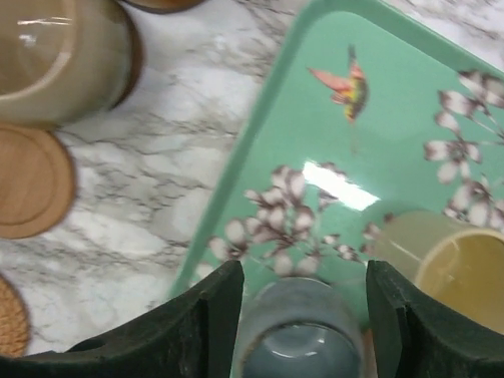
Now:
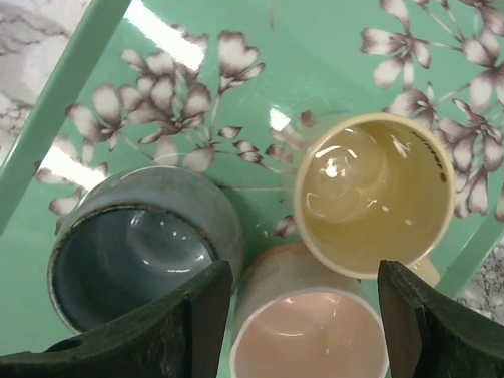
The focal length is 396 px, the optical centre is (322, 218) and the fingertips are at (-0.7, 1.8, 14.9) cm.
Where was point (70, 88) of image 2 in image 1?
[210, 226]
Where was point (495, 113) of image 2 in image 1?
out of view
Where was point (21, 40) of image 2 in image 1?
[171, 196]
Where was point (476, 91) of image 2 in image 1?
out of view
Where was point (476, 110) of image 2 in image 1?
out of view
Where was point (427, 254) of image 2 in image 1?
out of view
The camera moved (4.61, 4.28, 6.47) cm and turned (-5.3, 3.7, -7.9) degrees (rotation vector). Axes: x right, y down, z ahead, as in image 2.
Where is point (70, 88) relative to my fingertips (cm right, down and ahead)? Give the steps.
In image 1: (210, 226)
Lens distortion: small
Corrected for the turn = (210, 226) rotated by (5.3, -3.7, 7.9) degrees = (184, 172)
Disparity in x = 184 - 70 = 114 px
Pixels from centre = 184 - 322 = -138 px
Depth = (focal length * move right - pixels from centre * move ahead) / disparity = (396 * 4.61 - (-138) * 6.47) / 114 = (1825.56 - (-892.86)) / 114 = 2718.42 / 114 = 23.8 cm
Right of the camera ~ -15.3 cm
Down from the camera ~ -7.9 cm
From the fingertips = (right, down, depth) - fingertips = (-15.3, -7.9, 23.8) - (-0.7, 1.8, 14.9) = (-14.6, -9.7, 8.9) cm
Between the fingers? no
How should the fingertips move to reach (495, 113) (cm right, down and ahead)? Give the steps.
In image 1: out of view, so can't triangulate
Depth ~ 28.9 cm
Right of the camera = (x - centre x) * depth / focal length = (495 - 322) * 28.9 / 396 = 12.6 cm
Down from the camera = (y - centre y) * depth / focal length = (113 - 218) * 28.9 / 396 = -7.7 cm
From the fingertips = (right, down, depth) - fingertips = (12.6, -7.7, 28.9) - (-0.7, 1.8, 14.9) = (13.3, -9.5, 14.0) cm
Between the fingers? no
